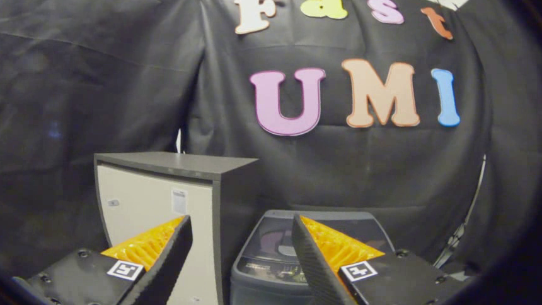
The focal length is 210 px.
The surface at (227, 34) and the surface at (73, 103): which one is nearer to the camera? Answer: The surface at (73, 103)
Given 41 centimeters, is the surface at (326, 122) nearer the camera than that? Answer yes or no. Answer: No
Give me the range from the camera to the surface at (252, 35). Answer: 79.3 centimeters
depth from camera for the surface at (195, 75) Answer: 77.3 centimeters
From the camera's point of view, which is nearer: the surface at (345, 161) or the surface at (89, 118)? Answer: The surface at (89, 118)
